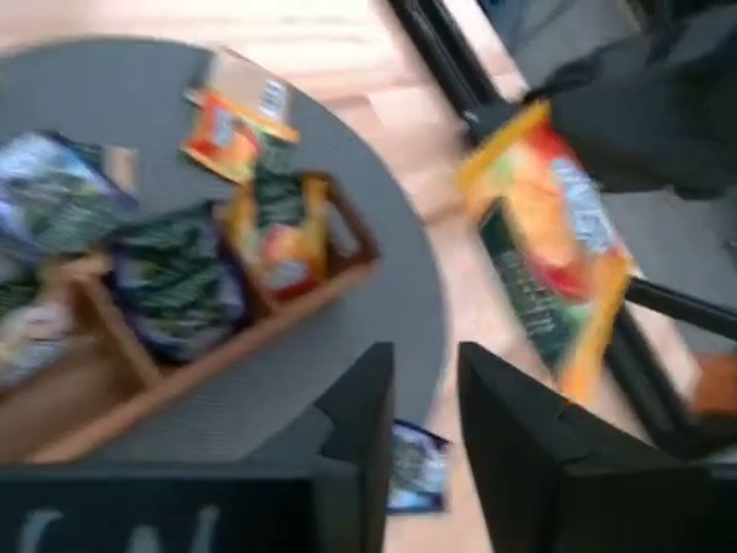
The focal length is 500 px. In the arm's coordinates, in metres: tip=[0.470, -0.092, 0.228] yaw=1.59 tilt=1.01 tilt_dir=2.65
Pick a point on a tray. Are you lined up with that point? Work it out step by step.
Tray: pixel (149, 346)
Spot straight below the gripper: (150, 470)
Gap right in the picture ~ -0.019 m
Gap up in the picture ~ 0.059 m
Picture right, in the arm's axes = (cos(yaw), sin(yaw)) = (cos(1.59), sin(1.59)) = (-0.019, 1.000)
Picture up, in the arm's axes = (-sin(yaw), cos(yaw)) = (-1.000, -0.019)
Move = gap right * picture right + gap up * picture up = -0.019 * (-0.019, 1.000) + 0.059 * (-1.000, -0.019) = (-0.059, -0.020) m
Goal = tip + move = (0.470, -0.092) + (-0.059, -0.020) = (0.411, -0.112) m
Length of the move = sqrt((-0.059)**2 + (-0.020)**2) = 0.062 m
Lined up (within 0.02 m)? 0.062 >= 0.02, so no
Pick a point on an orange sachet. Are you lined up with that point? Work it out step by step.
Orange sachet: pixel (551, 246)
Spot straight below the gripper: (150, 470)
Gap right in the picture ~ 0.043 m
Gap up in the picture ~ 0.043 m
Picture right, in the arm's axes = (cos(yaw), sin(yaw)) = (cos(1.59), sin(1.59)) = (-0.019, 1.000)
Picture up, in the arm's axes = (-sin(yaw), cos(yaw)) = (-1.000, -0.019)
Move = gap right * picture right + gap up * picture up = 0.043 * (-0.019, 1.000) + 0.043 * (-1.000, -0.019) = (-0.044, 0.042) m
Goal = tip + move = (0.470, -0.092) + (-0.044, 0.042) = (0.426, -0.050) m
Length of the move = sqrt((-0.044)**2 + 0.042**2) = 0.061 m
Lined up (within 0.02 m)? 0.061 >= 0.02, so no
